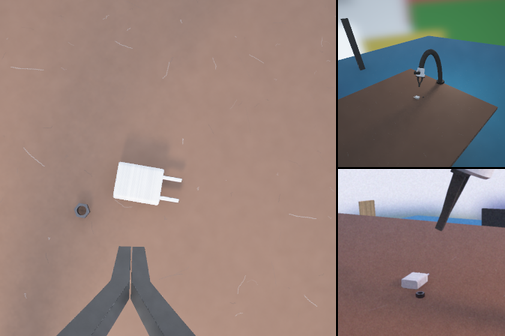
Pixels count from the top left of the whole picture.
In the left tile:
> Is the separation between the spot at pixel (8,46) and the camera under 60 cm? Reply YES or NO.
YES
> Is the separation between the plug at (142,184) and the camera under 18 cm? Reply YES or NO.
NO
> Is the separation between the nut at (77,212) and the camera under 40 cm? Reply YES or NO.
YES
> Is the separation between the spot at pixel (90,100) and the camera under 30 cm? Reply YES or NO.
YES
